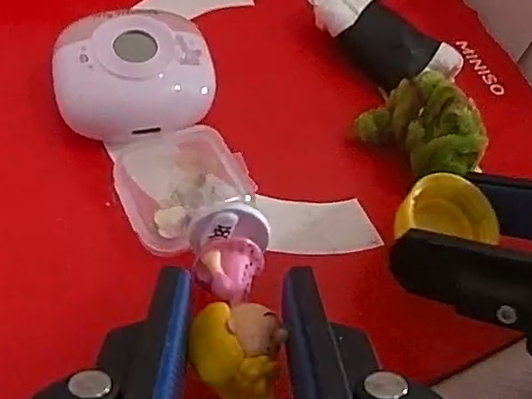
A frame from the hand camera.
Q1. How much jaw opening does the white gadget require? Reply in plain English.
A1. Close to 49 mm.

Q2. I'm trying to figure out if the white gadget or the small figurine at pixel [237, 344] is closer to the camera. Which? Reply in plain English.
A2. The small figurine sits closer.

